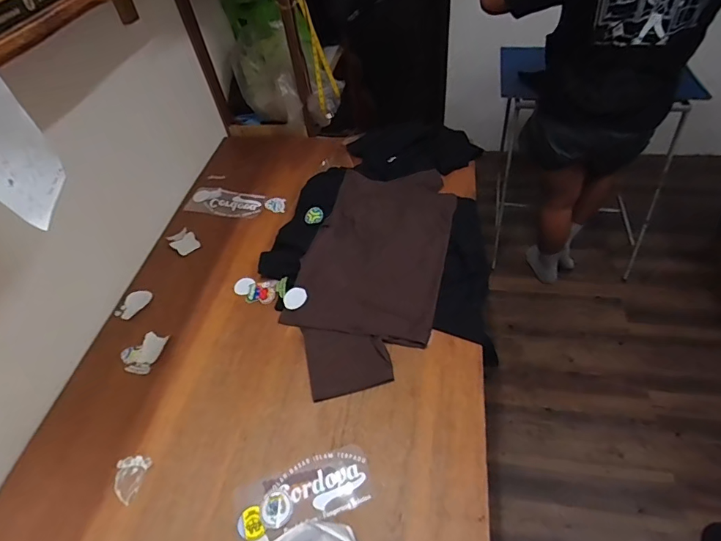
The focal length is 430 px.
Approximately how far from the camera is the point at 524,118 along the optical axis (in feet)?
5.158

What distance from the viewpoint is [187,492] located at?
788 millimetres

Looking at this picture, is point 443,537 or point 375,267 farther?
point 375,267

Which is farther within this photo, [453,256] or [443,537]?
[453,256]

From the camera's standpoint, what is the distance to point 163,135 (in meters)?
1.292

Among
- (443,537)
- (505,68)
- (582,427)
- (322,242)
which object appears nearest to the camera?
(443,537)

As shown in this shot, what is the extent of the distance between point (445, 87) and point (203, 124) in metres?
1.519

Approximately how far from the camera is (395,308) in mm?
1001

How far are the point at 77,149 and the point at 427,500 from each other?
3.518ft

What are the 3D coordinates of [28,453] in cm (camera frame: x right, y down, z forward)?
(-65.5, 36.2, 86.2)

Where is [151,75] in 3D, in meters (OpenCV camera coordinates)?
(-0.583, -0.542, 1.232)

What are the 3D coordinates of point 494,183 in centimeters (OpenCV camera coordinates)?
(71.2, -45.7, 227.2)

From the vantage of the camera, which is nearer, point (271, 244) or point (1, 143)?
point (1, 143)

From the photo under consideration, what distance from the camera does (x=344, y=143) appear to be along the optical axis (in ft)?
4.867

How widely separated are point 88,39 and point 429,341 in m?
1.045

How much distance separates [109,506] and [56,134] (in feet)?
2.582

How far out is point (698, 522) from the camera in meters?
1.268

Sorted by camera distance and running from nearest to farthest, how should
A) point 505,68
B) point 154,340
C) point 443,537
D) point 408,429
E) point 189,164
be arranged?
point 443,537 → point 408,429 → point 154,340 → point 189,164 → point 505,68

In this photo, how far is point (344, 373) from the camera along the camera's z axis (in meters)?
0.897

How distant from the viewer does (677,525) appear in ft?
4.241

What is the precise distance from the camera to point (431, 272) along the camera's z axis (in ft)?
3.470

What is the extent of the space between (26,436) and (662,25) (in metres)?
1.722

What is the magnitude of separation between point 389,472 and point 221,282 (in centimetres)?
63.2
